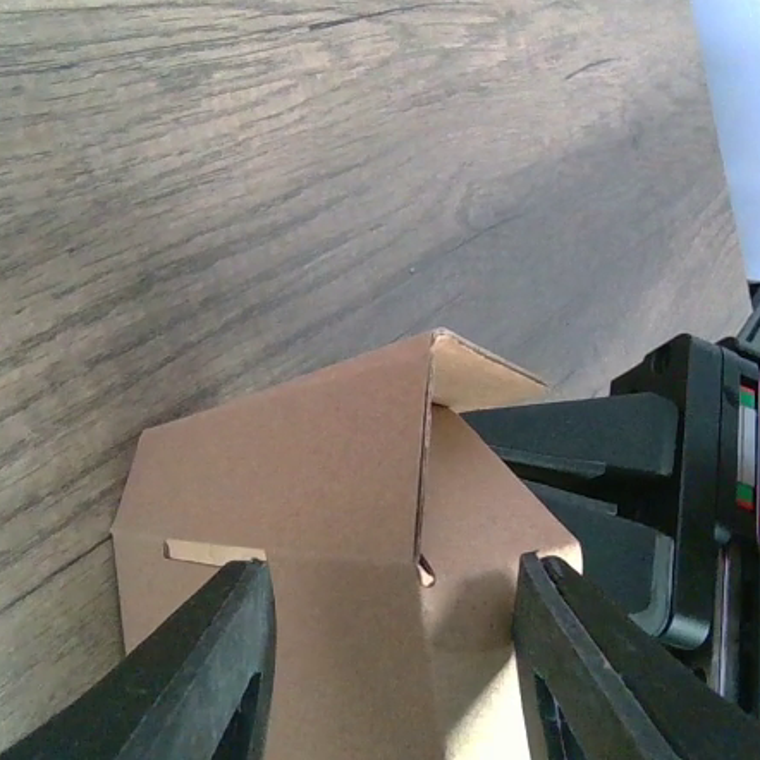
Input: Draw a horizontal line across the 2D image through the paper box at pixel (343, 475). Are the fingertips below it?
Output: Yes.
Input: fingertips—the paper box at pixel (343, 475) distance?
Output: Approximately 0.9 in.
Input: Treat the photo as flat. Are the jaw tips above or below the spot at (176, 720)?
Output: Above.
